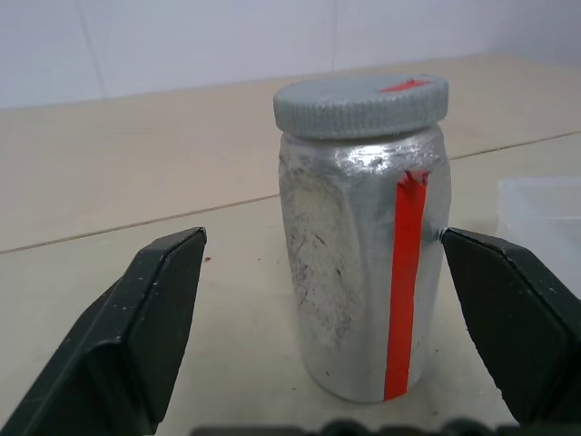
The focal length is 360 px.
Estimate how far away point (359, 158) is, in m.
0.09
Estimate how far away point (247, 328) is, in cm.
17.0
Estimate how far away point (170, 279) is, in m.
0.07
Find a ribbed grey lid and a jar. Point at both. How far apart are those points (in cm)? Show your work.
Ribbed grey lid: at (358, 106), depth: about 8.1 cm
Jar: at (364, 165), depth: about 8.5 cm
Offset across the image: about 1.3 cm
Depth offset = 8.5 - 8.1 = 0.4 cm
Distance = sqrt(offset across the image^2 + depth offset^2) = sqrt(1.3^2 + 0.4^2) = 1.4 cm
